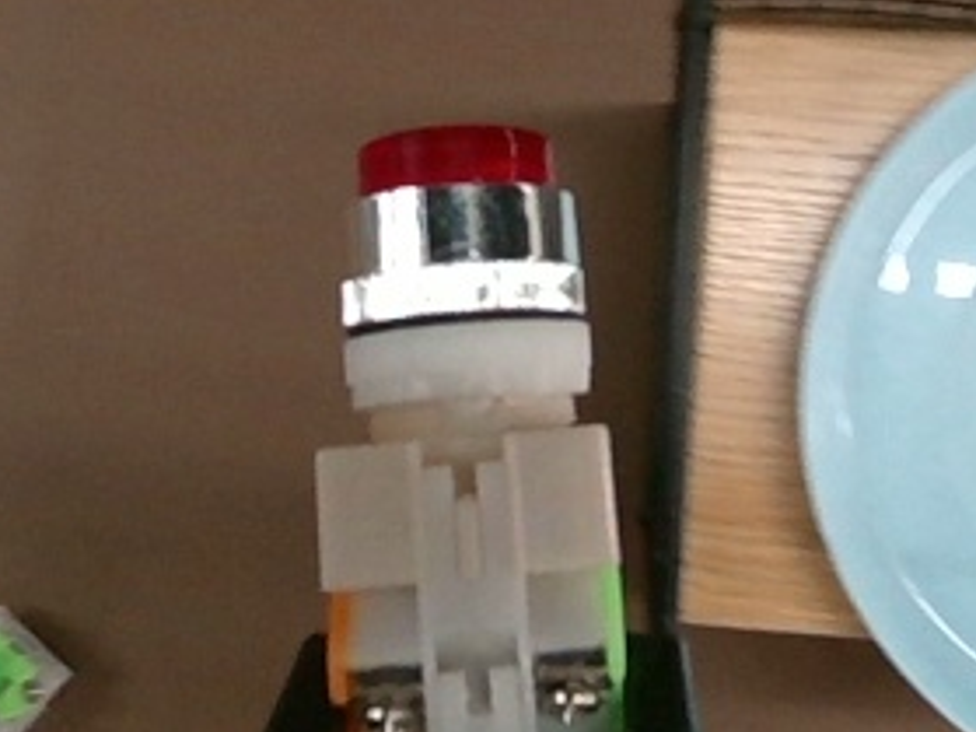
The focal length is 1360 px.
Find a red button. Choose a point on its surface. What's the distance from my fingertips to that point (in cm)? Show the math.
Where the fingertips would meet: pixel (496, 714), depth ≈ 16.4 cm
Red button: pixel (425, 152), depth ≈ 14.9 cm
Ahead = object depth - fingertip depth = 14.9 - 16.4 = -1.5 cm
Right of the fingertips ≈ -0.7 cm
Down from the fingertips ≈ -6.8 cm
Distance = √(ahead² + right² + down²) = √((-1.5)² + (-0.7)² + (-6.8)²) = 7.0 cm
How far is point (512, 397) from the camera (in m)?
0.14
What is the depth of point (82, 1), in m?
0.52
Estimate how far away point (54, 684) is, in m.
0.47
